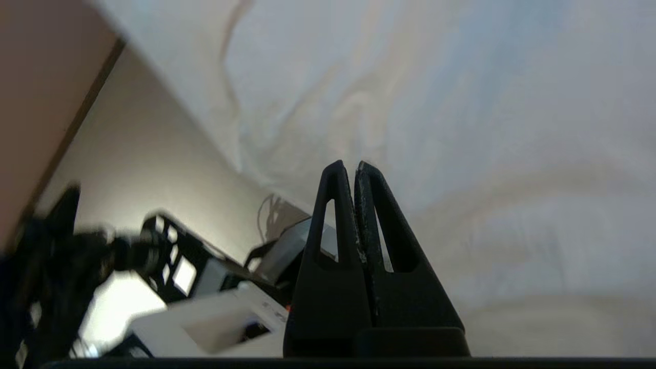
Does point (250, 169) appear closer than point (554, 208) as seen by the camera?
No

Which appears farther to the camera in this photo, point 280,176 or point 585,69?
point 280,176

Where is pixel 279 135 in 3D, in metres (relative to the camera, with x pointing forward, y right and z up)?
(0.489, -0.075, 0.075)

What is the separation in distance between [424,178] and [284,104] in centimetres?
23.2

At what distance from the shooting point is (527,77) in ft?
0.891

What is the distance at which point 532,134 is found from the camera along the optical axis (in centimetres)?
27.0

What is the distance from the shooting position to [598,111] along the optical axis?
9.65 inches

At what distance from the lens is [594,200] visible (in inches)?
9.91

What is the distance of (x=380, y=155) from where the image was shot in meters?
0.409

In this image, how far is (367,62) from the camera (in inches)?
16.02

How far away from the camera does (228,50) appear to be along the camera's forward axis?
0.516 meters

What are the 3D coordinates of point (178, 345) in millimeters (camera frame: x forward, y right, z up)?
(400, -186, -195)

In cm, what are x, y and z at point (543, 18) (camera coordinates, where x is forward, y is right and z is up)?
(26.4, 17.2, 13.5)

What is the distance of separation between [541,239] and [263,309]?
0.427 metres

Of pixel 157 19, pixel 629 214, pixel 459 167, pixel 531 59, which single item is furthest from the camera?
pixel 157 19

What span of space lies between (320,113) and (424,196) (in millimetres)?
184

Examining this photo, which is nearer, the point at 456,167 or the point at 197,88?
the point at 456,167

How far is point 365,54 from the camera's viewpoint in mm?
408

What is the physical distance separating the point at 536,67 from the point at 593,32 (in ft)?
0.134

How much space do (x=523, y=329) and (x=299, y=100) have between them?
1.219ft

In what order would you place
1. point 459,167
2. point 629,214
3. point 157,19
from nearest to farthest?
point 629,214 → point 459,167 → point 157,19

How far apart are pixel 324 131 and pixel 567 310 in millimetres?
324

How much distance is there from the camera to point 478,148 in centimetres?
29.9
